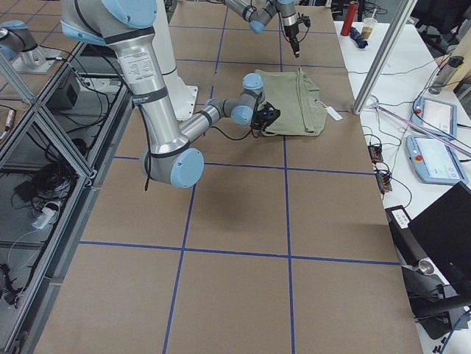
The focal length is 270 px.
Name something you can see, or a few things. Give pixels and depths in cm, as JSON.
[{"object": "aluminium frame post", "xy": [404, 12], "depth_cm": 101.8}, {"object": "clear bottle black lid", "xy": [445, 71], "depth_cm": 163.9}, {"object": "red water bottle", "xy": [352, 11], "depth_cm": 193.6}, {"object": "iced coffee cup", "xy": [369, 23], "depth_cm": 201.4}, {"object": "aluminium frame rail", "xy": [35, 102], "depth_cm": 154.2}, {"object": "dark folded umbrella", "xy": [355, 34], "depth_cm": 203.6}]
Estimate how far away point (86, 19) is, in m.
0.605
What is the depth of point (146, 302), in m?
0.915
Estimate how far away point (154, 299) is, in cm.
92.1
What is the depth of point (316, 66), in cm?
169.8
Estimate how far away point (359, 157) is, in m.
1.271
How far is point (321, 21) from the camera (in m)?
2.009
